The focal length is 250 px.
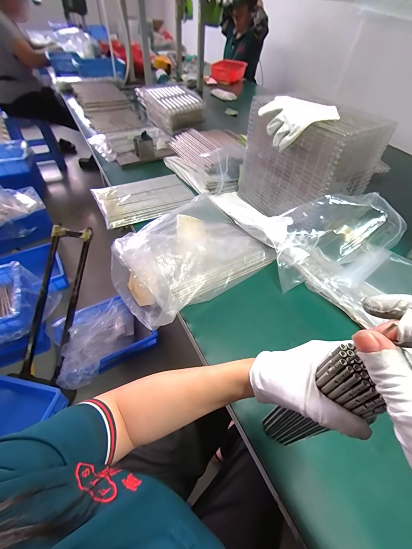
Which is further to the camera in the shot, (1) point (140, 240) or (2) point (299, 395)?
(1) point (140, 240)

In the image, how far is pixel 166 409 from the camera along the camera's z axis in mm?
305

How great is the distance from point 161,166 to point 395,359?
2.978ft

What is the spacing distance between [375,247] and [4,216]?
5.329ft

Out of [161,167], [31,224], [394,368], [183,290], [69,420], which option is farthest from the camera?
[31,224]

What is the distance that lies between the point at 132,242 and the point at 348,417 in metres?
0.45

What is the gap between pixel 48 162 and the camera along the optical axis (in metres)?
1.91

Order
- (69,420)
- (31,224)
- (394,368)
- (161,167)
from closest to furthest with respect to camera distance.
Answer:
(394,368), (69,420), (161,167), (31,224)

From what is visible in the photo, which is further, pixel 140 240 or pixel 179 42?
pixel 179 42

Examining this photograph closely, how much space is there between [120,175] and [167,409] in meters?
0.78

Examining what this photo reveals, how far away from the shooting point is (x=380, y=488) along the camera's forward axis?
13.04 inches

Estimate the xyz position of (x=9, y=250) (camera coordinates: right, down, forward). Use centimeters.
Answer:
(-109.8, -13.2, 140.9)

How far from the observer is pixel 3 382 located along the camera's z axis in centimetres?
87.4

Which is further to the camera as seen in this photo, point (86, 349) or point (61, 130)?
point (61, 130)

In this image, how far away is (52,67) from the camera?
143.7 centimetres

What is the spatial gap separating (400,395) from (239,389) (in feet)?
0.56

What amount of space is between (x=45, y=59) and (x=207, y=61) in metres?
1.04

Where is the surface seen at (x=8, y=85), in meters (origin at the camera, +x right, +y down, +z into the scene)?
(-1.156, -1.111, 1.473)

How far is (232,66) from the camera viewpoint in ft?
5.21

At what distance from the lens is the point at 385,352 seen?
15.1 centimetres

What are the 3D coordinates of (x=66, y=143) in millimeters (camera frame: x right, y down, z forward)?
(-1164, -1093, 2099)

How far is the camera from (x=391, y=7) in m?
0.42

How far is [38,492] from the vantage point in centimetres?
19.1
